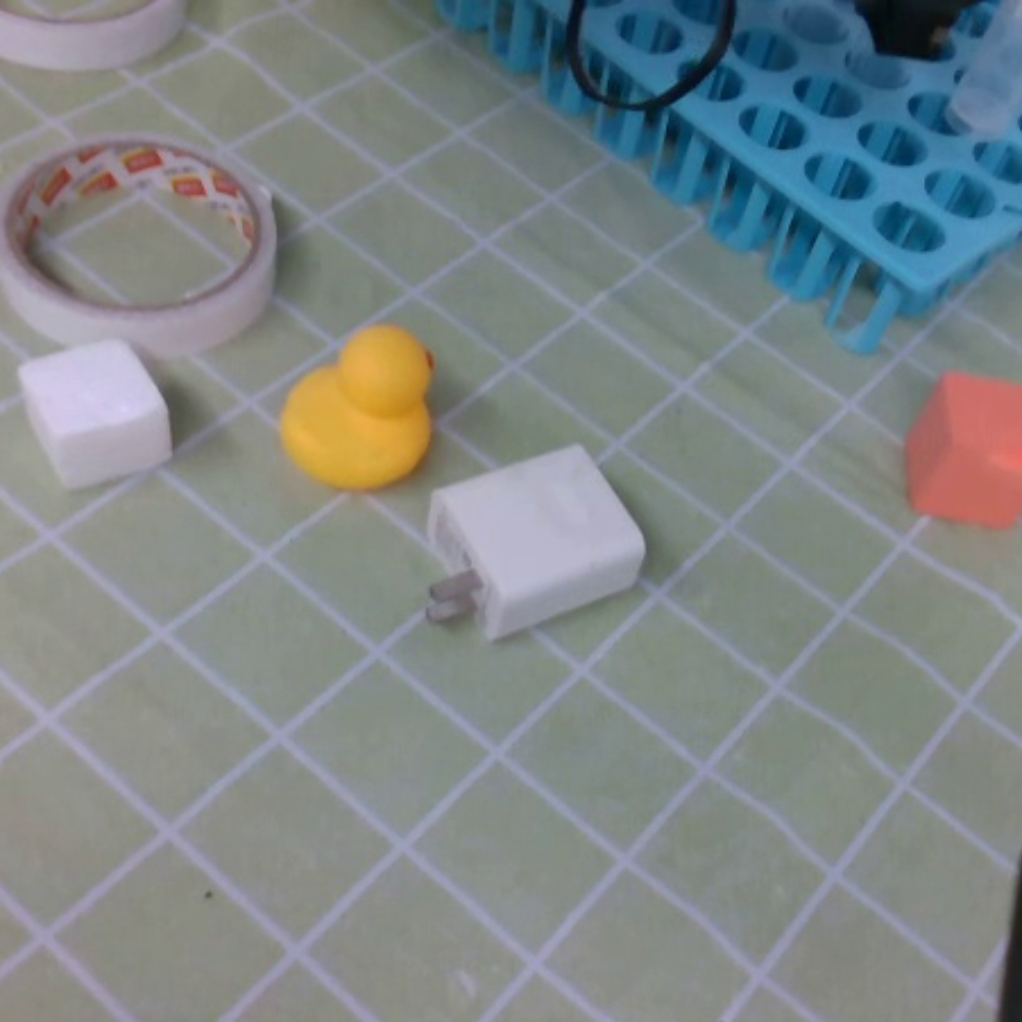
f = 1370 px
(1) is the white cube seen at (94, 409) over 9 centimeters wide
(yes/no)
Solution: no
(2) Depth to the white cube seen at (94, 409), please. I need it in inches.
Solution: Measured from the camera, the white cube seen at (94, 409) is 16.3 inches away.
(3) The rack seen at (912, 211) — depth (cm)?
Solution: In this image, the depth of the rack seen at (912, 211) is roughly 50.8 centimeters.
